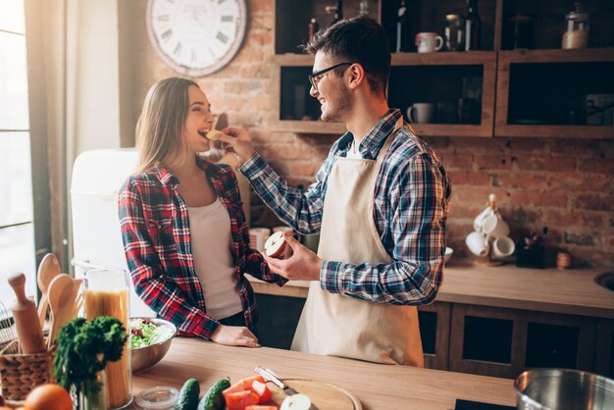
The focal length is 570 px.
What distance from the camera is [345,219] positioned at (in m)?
1.70

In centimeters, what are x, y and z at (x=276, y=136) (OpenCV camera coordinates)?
(-18, -40, 334)

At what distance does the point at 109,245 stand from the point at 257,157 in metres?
1.14

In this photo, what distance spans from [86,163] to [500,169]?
84.1 inches

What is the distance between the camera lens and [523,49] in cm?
263

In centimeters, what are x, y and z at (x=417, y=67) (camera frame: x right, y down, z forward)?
(59, -74, 304)

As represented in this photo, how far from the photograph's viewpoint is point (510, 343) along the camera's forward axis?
2.48 metres

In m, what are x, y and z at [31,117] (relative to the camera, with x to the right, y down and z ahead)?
(-1.55, -0.50, 3.21)

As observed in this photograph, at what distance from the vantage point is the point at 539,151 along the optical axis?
9.75 ft

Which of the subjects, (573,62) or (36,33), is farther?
(36,33)

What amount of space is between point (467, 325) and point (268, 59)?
6.02 feet

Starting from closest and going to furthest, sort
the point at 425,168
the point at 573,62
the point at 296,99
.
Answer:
the point at 425,168 → the point at 573,62 → the point at 296,99

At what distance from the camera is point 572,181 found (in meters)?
2.94

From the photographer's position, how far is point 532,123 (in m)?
2.66

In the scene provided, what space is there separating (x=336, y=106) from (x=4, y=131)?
211cm

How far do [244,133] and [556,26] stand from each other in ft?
5.82

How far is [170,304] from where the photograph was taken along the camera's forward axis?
167cm

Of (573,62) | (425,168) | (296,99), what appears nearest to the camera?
(425,168)

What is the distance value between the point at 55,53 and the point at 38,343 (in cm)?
255

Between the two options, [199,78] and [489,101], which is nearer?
[489,101]

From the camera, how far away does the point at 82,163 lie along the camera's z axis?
2805 mm

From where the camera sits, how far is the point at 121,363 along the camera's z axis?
122 centimetres
